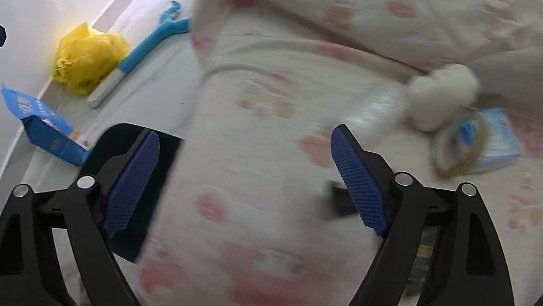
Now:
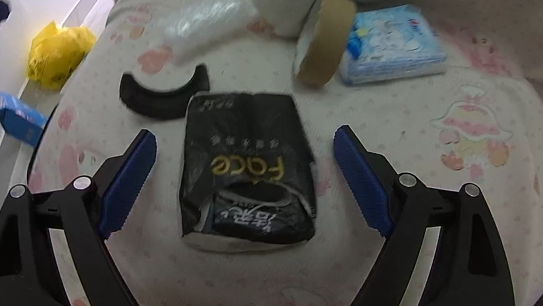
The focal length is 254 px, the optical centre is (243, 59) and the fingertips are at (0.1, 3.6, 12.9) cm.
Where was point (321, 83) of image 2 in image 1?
[456, 176]
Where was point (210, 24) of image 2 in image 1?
[381, 122]
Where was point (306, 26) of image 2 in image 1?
[446, 128]
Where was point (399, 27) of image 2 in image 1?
[496, 130]
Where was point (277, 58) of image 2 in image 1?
[421, 150]
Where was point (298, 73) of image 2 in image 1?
[446, 170]
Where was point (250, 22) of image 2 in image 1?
[404, 118]
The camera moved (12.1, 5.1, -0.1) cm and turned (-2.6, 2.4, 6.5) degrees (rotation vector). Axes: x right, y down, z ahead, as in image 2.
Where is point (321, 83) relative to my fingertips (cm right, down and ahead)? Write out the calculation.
Match in image 1: (456, 176)
Lens distortion: too large to triangulate
Depth by eye: about 13.6 cm
Right of the camera = (x - centre x) * depth / focal length = (321 - 243) * 13.6 / 254 = 4.2 cm
Down from the camera = (y - centre y) * depth / focal length = (83 - 59) * 13.6 / 254 = 1.3 cm
Offset = (right, down, depth) - fingertips = (4.2, 1.3, 13.6) - (0.1, 3.6, 12.9) = (4.1, -2.3, 0.7) cm
Would the fingertips close on that exact spot? no
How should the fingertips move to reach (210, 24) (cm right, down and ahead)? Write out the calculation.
Match in image 1: (381, 122)
Lens distortion: too large to triangulate
Depth by eye: about 16.7 cm
Right of the camera = (x - centre x) * depth / focal length = (210 - 243) * 16.7 / 254 = -2.2 cm
Down from the camera = (y - centre y) * depth / focal length = (24 - 59) * 16.7 / 254 = -2.3 cm
Offset = (right, down, depth) - fingertips = (-2.2, -2.3, 16.7) - (0.1, 3.6, 12.9) = (-2.3, -5.9, 3.8) cm
Would the fingertips close on that exact spot? no
